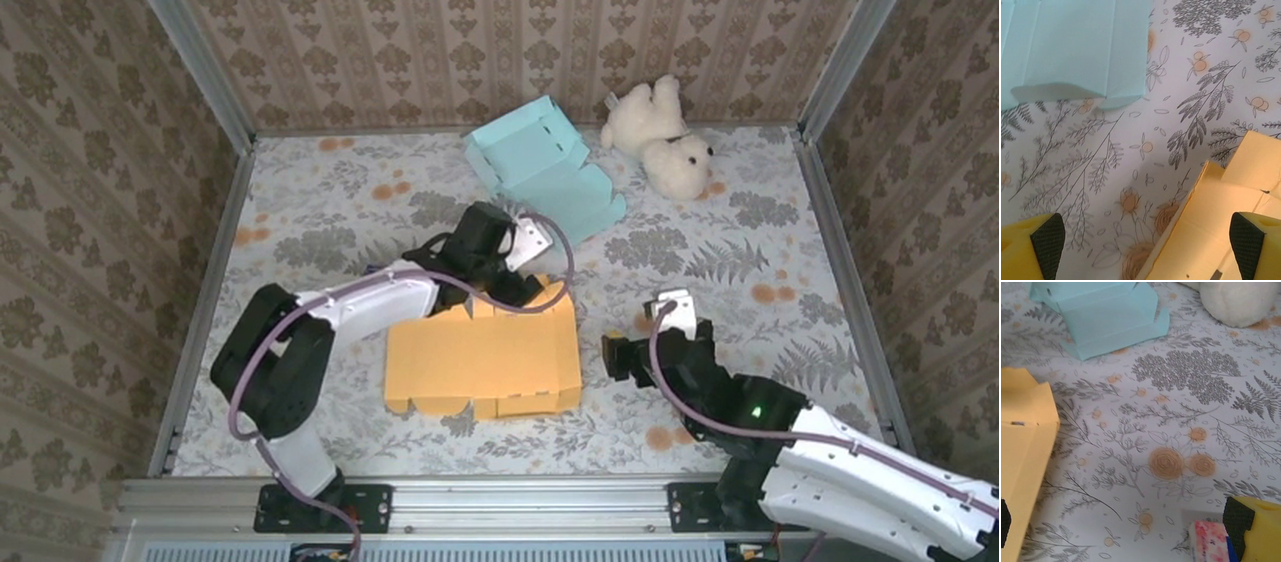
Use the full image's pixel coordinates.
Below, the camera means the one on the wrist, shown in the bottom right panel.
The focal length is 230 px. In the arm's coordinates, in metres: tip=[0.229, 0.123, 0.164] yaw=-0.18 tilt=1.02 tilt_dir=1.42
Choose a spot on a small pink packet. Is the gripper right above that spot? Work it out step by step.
Small pink packet: at (1208, 539)
Spot straight below the gripper: (1125, 543)
Gap right in the picture ≈ 0.073 m
Gap up in the picture ≈ -0.001 m
Picture right, in the arm's axes = (cos(yaw), sin(yaw)) = (cos(-0.18), sin(-0.18)) = (0.984, -0.179)
Picture up, in the arm's axes = (-sin(yaw), cos(yaw)) = (0.179, 0.984)
Move = gap right × picture right + gap up × picture up = 0.073 × (0.984, -0.179) + (-0.001) × (0.179, 0.984) = (0.072, -0.014) m
Goal = tip + move = (0.229, 0.123) + (0.072, -0.014) = (0.301, 0.109) m
Length of the move = √(0.072² + (-0.014)²) = 0.073 m
Lined up (within 0.02 m)? 0.073 ≥ 0.02, so no
